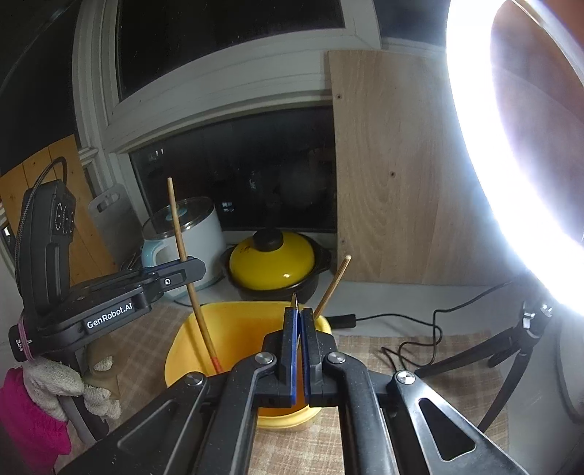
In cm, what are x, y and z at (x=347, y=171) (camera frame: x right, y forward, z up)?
(8.3, 33.0, 13.0)

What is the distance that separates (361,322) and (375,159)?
10.25 inches

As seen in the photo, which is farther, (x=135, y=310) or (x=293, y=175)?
(x=293, y=175)

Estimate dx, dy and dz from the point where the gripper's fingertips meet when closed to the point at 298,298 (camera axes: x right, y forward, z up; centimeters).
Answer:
(0.6, 23.4, -3.6)

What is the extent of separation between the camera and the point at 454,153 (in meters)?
0.261

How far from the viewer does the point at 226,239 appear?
57.4cm

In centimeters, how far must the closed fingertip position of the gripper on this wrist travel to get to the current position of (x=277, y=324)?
10.0

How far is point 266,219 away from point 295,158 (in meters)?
0.177

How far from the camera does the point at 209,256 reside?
1.397 feet

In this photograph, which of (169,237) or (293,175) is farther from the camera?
(293,175)

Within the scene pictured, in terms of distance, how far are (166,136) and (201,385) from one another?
0.586m

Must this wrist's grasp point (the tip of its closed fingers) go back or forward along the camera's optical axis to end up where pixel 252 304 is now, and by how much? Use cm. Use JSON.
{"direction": "forward", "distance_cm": 8.5}

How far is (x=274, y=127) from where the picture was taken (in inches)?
16.02

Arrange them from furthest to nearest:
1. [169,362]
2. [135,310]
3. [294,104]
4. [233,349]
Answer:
[294,104]
[233,349]
[169,362]
[135,310]

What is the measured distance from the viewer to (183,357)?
181 millimetres

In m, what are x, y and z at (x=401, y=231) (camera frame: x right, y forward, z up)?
(0.184, 0.353, 0.039)

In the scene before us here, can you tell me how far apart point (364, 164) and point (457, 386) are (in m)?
0.366

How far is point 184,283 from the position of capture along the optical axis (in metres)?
0.169

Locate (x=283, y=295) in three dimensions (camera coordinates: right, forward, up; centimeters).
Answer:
(-1.6, 33.0, -6.2)

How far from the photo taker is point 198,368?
200mm

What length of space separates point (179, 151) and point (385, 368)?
2.089ft

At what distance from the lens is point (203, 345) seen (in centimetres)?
21.3

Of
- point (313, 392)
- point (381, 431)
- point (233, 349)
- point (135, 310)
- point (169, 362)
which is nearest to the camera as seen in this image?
point (381, 431)

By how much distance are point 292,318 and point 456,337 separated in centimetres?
33.7

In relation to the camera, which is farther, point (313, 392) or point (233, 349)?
point (233, 349)

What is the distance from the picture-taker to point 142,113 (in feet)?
1.188

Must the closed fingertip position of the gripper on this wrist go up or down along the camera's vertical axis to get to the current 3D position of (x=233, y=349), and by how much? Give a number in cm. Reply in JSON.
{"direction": "down", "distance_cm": 7.3}
